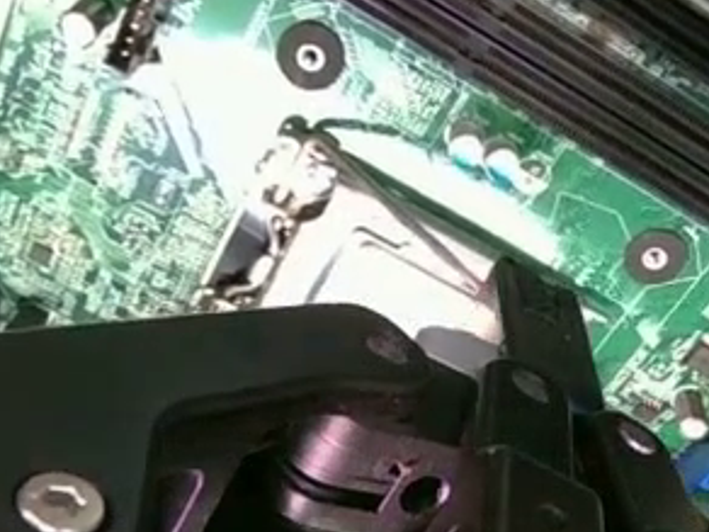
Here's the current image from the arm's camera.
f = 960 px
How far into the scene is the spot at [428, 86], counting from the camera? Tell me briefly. Close to 17.7 centimeters.
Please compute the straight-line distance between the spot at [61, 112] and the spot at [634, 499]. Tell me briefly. Just about 13.1 centimeters.
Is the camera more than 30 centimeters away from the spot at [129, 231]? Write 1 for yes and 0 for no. 0
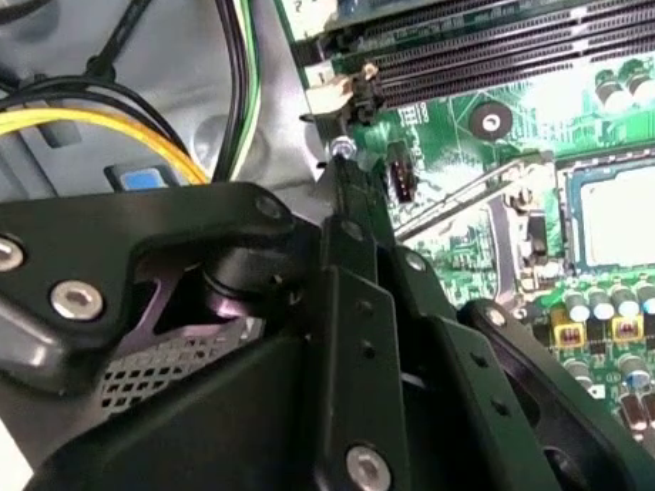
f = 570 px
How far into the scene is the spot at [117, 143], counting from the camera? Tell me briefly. Close to 19.4 centimeters.
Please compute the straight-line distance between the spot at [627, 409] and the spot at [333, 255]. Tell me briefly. Just about 16.7 centimeters.
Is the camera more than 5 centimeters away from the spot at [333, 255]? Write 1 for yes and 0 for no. 1
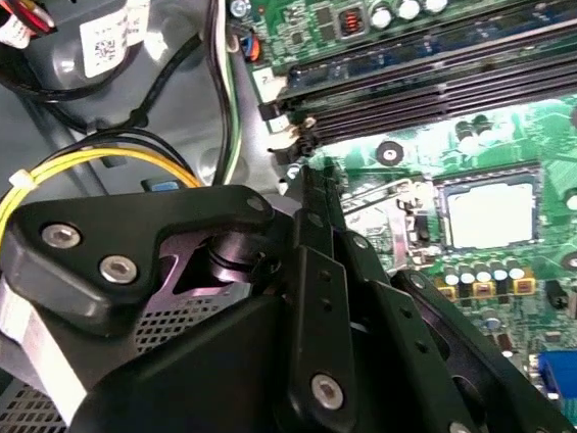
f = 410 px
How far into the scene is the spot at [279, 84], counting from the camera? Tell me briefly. Close to 14.8 centimeters.
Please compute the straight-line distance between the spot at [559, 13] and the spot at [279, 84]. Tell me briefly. Just about 8.8 centimeters.
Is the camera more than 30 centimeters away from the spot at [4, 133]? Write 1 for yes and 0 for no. 0
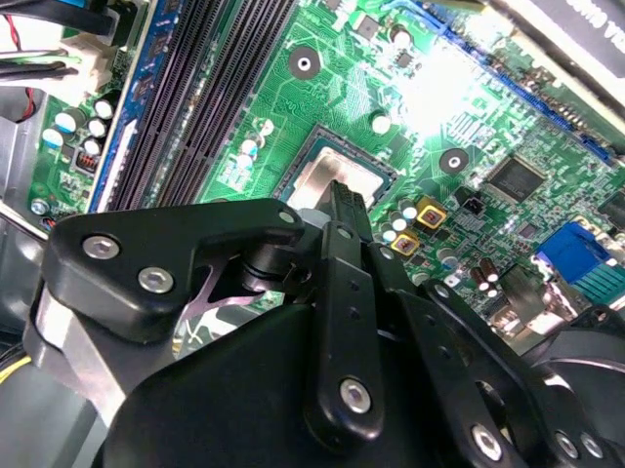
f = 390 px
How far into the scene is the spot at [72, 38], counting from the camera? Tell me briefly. Close to 12.3 centimeters.
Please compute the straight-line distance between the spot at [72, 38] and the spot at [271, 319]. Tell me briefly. Just about 11.5 centimeters.
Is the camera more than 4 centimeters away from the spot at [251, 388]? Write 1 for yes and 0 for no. 1
